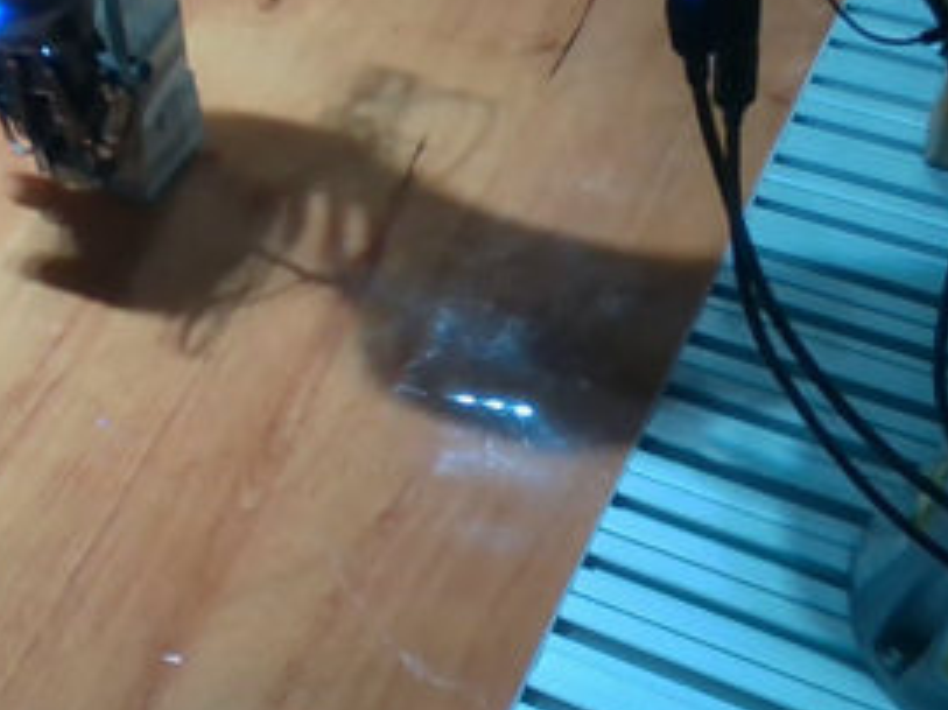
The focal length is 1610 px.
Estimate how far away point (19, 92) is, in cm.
100.1
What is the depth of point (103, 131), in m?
1.01
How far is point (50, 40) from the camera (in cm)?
94.0
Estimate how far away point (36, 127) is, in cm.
103.7
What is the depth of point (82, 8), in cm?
94.6
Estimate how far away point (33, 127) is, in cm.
103.6
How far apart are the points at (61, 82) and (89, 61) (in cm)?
2.6
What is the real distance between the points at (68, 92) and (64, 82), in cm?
0.7
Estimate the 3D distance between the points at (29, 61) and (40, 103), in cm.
5.9
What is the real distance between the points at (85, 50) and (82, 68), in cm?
1.2
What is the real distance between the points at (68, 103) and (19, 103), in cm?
4.1
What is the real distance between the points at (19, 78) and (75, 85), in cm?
3.6
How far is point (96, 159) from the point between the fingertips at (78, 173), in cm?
3.6
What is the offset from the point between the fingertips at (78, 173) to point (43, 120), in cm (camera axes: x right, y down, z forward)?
-1.9, -3.2, -2.2
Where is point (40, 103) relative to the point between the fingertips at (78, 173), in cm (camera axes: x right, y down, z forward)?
-2.0, -4.2, -2.5
